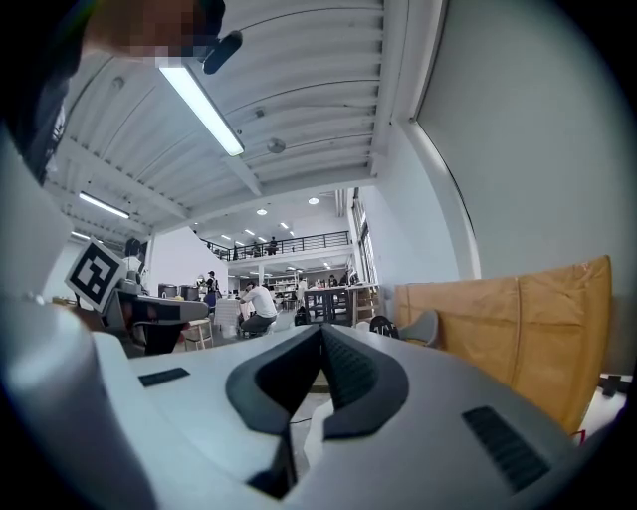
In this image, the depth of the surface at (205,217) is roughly 266.3 cm.
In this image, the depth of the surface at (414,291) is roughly 137.1 cm.
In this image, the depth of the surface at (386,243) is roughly 230.4 cm.
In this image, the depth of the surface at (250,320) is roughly 237.4 cm.
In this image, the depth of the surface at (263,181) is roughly 237.8 cm.
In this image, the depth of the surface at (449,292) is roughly 84.1 cm.
